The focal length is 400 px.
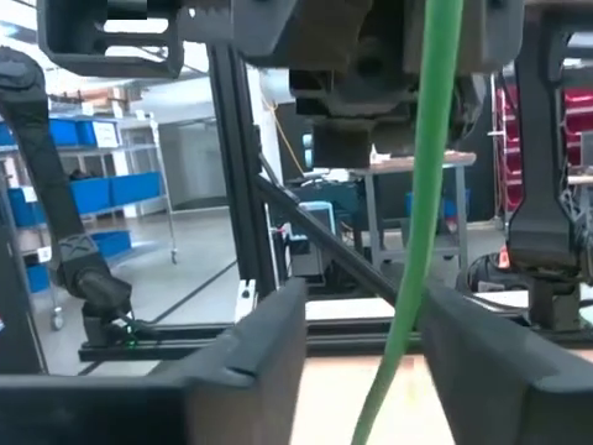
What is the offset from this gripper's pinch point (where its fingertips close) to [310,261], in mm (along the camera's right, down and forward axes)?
(78, 234, 2493)

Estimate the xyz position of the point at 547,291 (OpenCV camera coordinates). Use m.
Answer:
(0.291, 0.079, 0.438)

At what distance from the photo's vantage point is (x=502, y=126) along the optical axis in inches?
149.67

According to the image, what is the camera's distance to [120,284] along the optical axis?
579mm

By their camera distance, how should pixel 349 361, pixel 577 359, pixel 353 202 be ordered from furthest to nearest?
pixel 353 202, pixel 349 361, pixel 577 359

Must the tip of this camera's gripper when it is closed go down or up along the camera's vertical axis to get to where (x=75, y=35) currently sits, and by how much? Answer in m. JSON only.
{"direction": "up", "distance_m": 0.077}

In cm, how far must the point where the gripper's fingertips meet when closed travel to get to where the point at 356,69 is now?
7.0

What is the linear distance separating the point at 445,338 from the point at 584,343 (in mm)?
467

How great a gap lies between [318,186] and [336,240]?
79.61 inches

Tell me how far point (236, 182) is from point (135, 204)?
363.8cm

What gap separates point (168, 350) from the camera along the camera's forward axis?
1.820ft

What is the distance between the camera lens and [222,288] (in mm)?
3287

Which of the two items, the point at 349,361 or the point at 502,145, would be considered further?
the point at 502,145

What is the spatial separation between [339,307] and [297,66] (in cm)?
55.7

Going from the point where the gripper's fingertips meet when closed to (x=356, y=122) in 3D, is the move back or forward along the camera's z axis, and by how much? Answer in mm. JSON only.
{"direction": "forward", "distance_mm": 71}

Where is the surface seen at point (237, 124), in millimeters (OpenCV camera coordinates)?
(-67, -113, 466)

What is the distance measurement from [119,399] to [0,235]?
8.649ft

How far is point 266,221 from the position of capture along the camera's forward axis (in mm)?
493

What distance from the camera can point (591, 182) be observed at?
7.680 ft

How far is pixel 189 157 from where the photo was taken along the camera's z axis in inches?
181.75

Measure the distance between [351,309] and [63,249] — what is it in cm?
40.8

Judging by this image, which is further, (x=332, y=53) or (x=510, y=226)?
(x=510, y=226)

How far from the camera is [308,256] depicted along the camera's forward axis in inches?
102.36

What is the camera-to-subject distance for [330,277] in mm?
2631

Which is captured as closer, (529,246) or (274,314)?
(274,314)

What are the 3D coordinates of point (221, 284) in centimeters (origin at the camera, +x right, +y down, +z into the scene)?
(-61.8, 52.2, 339.1)

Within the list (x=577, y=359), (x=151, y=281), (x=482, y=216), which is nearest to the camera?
(x=577, y=359)
